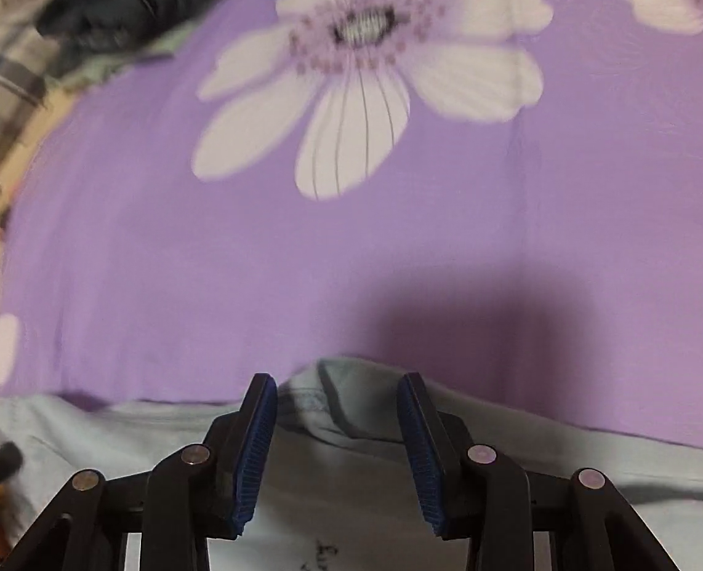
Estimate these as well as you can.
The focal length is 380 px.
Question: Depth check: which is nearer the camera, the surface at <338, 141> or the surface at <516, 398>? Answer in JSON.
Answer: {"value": "surface at <516, 398>"}

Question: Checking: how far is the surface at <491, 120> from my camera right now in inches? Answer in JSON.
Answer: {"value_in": 6.2}

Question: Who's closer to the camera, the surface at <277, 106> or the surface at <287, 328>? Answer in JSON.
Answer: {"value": "surface at <287, 328>"}

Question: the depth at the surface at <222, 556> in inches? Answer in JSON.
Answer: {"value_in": 4.5}

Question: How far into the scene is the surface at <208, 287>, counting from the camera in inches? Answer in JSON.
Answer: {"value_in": 6.9}

